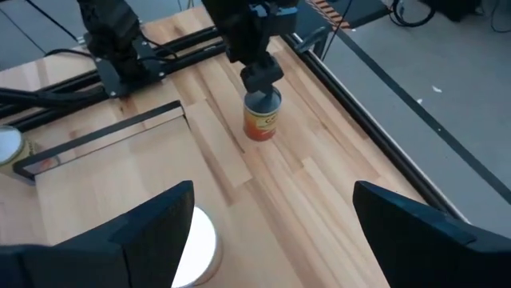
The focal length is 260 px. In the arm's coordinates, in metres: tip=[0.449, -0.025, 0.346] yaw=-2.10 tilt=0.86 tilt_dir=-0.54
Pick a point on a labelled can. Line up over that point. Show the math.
Labelled can: pixel (263, 102)
Where the gripper would land: (259, 262)
Error right in the picture ≈ 0.007 m
Error up in the picture ≈ 0.239 m
Picture right, in the arm's axes = (cos(yaw), sin(yaw)) = (cos(-2.10), sin(-2.10)) = (-0.505, -0.863)
Picture up, in the arm's axes = (-sin(yaw), cos(yaw)) = (0.863, -0.505)
Move = error right * picture right + error up * picture up = 0.007 * (-0.505, -0.863) + 0.239 * (0.863, -0.505) = (0.203, -0.127) m
New position = tip + move = (0.449, -0.025) + (0.203, -0.127) = (0.652, -0.152) m
Length of the move = sqrt(0.203^2 + (-0.127)^2) = 0.239 m
Lined up to begin with (within 0.02 m)? 0.239 >= 0.02, so no
